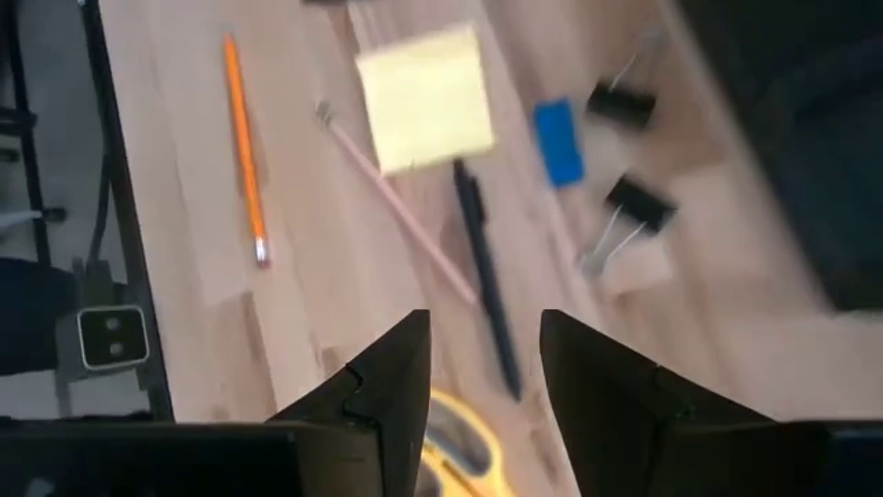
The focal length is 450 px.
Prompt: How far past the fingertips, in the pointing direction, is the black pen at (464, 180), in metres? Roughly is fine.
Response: 0.17

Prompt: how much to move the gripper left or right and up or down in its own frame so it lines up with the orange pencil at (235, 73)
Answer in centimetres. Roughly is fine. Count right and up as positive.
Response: (-17, 6)

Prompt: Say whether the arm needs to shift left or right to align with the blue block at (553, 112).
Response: right

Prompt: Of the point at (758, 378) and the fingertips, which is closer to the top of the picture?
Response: the fingertips

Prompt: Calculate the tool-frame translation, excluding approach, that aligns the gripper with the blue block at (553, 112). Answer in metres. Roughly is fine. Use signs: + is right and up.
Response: (0.05, 0.04)

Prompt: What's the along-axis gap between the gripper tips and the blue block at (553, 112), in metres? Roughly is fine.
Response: 0.17

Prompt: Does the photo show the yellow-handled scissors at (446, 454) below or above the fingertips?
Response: below

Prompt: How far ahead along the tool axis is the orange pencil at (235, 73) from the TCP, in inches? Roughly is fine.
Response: 10

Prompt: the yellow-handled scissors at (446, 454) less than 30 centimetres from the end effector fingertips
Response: yep

